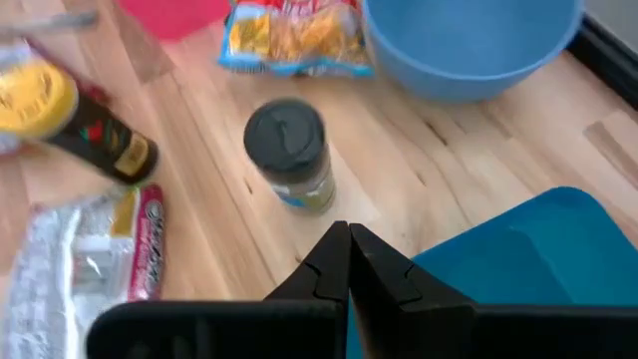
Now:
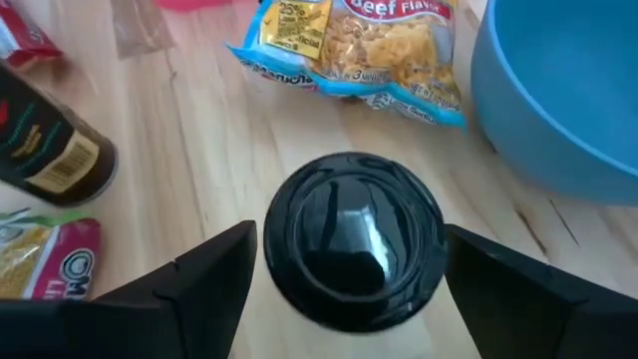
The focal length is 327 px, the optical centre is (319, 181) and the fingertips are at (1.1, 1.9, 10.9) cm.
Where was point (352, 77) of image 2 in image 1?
[294, 59]
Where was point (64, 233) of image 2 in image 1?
[143, 192]
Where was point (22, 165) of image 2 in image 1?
[111, 156]
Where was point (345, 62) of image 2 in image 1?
[287, 50]
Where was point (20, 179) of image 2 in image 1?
[110, 165]
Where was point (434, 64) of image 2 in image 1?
[343, 38]
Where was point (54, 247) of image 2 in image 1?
[140, 201]
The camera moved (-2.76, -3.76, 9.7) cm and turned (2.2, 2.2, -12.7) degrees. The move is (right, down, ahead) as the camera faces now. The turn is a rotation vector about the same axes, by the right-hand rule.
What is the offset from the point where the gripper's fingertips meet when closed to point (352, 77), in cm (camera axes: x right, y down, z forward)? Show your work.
Same point in image 1: (294, 59)
Lens distortion: small
Corrected for the turn = (294, 59) rotated by (-2.2, -2.2, 12.7) degrees = (308, 69)
Shift in x = 308 − 352 = -44 px
Pixels from centre = 308 − 319 = -11 px
Depth = (focal length × move right − pixels from centre × move ahead) ÷ shift = (327 × (-2.76) − (-11) × 9.7) ÷ (-44) = (-902.52 − (-106.7)) ÷ (-44) = -795.82 ÷ (-44) = 18.1 cm
Right of the camera = (x − centre x) × depth ÷ focal length = (352 − 319) × 18.1 ÷ 327 = 1.8 cm
Down from the camera = (y − centre y) × depth ÷ focal length = (77 − 181) × 18.1 ÷ 327 = -5.8 cm
Offset = (right, down, depth) − fingertips = (1.8, -5.8, 18.1) − (1.1, 1.9, 10.9) = (0.7, -7.7, 7.2) cm
Would closing now pinch that exact spot? no
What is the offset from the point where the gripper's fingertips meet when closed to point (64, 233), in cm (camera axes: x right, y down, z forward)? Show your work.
Same point in image 1: (143, 192)
Lens distortion: small
Corrected for the turn = (143, 192) rotated by (-2.2, -2.2, 12.7) degrees = (127, 164)
Shift in y = 164 − 233 = -69 px
Pixels from centre = 164 − 181 = -17 px
Depth = (focal length × move down − pixels from centre × move ahead) ÷ shift = (327 × (-3.76) − (-17) × 9.7) ÷ (-69) = (-1229.52 − (-164.9)) ÷ (-69) = -1064.62 ÷ (-69) = 15.4 cm
Right of the camera ≈ -12.2 cm
Down from the camera ≈ 2.5 cm
Offset = (right, down, depth) − fingertips = (-12.2, 2.5, 15.4) − (1.1, 1.9, 10.9) = (-13.3, 0.6, 4.5) cm
Would closing now pinch that exact spot? no
